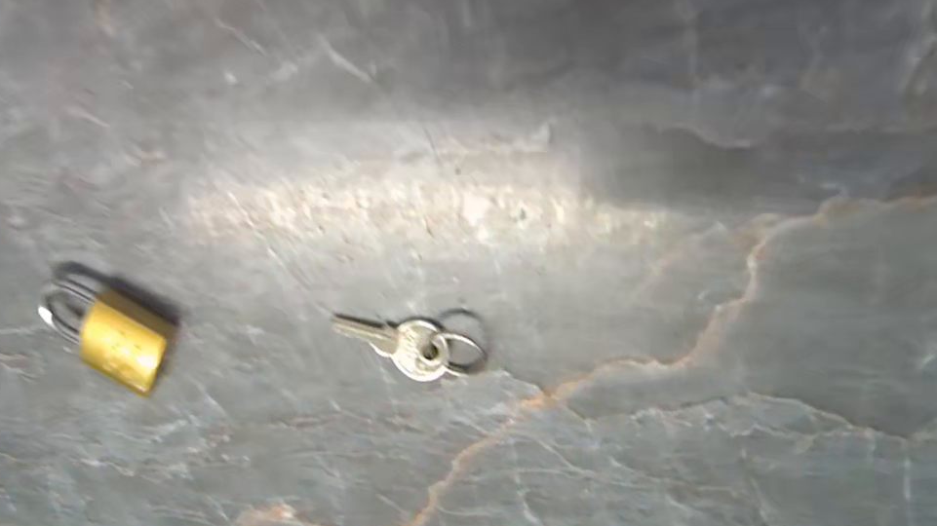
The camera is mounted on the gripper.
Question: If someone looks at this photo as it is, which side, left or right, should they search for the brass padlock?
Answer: left

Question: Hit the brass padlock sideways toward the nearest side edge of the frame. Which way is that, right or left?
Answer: left

